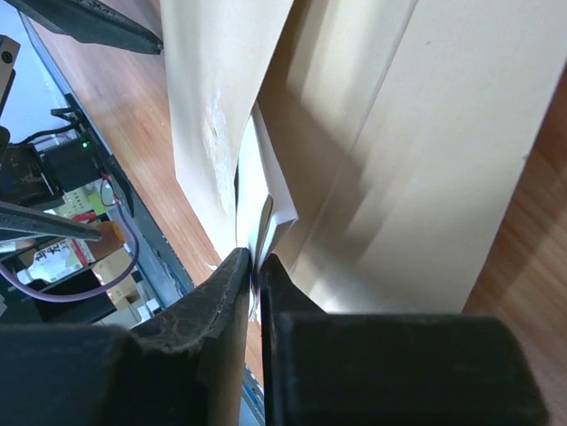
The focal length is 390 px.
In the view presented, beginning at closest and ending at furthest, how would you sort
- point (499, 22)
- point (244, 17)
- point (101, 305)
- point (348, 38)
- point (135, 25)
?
point (499, 22) → point (348, 38) → point (244, 17) → point (135, 25) → point (101, 305)

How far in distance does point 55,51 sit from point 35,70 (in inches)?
11.48

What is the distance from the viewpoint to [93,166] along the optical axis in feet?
1.670

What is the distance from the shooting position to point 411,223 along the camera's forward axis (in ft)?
0.309

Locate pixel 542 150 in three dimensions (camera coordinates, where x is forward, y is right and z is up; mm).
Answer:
(64, 42, 10)

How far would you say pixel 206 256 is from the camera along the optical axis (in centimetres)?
30.3

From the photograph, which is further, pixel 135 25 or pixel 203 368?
pixel 135 25

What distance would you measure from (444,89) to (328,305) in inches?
3.76

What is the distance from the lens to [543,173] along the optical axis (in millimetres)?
66

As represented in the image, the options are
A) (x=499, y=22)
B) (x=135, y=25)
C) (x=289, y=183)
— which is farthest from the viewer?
(x=135, y=25)

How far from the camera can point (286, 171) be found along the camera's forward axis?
13.2 cm

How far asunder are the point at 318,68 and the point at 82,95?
46.0 centimetres

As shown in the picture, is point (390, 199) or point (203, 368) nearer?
point (203, 368)

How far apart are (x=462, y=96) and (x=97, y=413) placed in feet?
0.235

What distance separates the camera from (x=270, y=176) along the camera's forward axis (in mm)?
122

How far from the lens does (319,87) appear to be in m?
0.099

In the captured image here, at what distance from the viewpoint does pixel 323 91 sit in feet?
0.324

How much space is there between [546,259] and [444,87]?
37 mm

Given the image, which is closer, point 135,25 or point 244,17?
point 244,17

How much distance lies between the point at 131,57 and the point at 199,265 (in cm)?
18.0

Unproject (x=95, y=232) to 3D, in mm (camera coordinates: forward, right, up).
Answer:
(173, -85, -9)

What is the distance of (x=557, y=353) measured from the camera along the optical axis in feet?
0.264

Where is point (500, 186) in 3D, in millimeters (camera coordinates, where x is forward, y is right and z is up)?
(72, 40, 5)
